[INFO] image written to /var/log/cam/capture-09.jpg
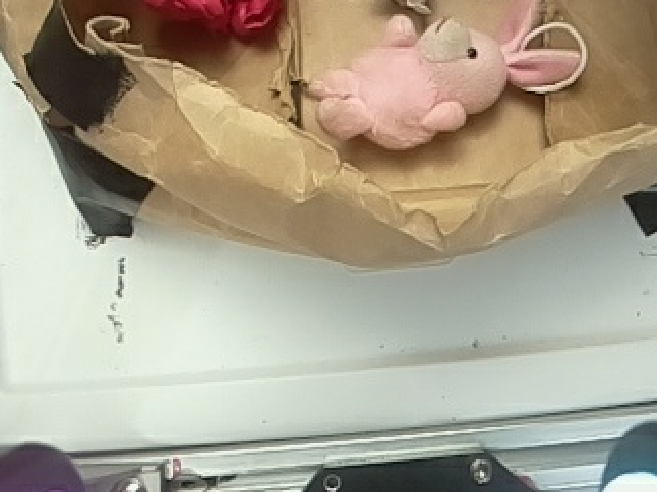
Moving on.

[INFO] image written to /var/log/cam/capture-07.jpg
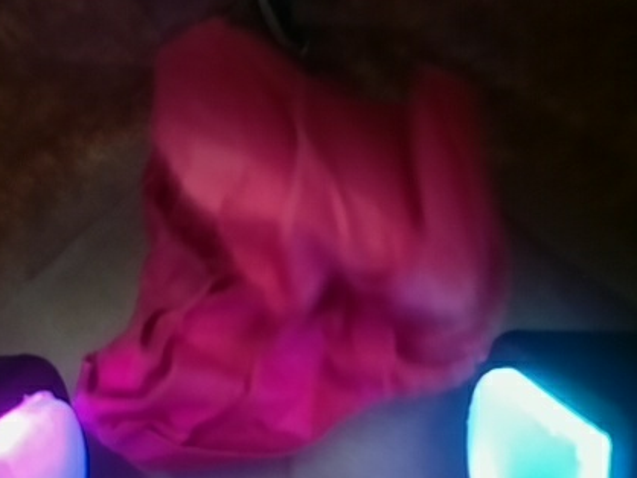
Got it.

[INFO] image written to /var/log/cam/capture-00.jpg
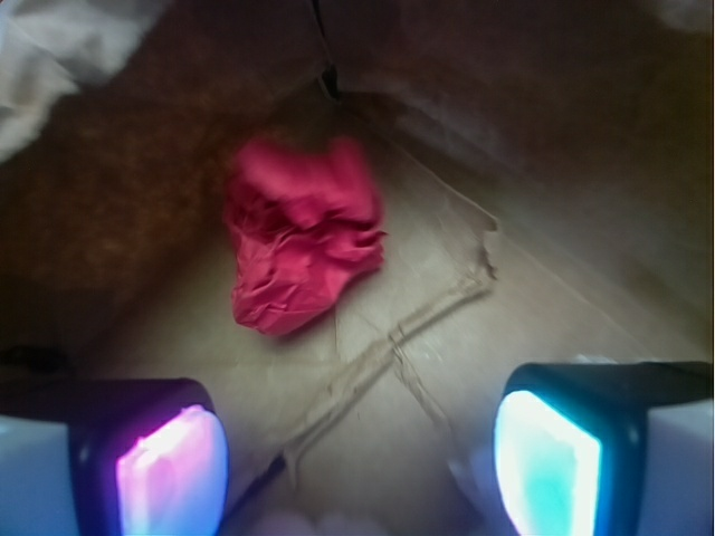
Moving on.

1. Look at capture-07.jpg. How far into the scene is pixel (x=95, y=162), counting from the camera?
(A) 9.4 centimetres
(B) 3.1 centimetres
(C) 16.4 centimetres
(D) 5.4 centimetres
A
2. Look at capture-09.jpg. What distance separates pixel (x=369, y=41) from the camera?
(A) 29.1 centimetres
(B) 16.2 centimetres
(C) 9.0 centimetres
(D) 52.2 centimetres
A
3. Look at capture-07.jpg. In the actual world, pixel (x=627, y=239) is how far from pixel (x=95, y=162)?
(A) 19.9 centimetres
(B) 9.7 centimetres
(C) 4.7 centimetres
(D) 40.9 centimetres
B
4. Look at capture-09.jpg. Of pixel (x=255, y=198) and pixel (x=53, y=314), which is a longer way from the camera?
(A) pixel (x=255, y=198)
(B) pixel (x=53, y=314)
B
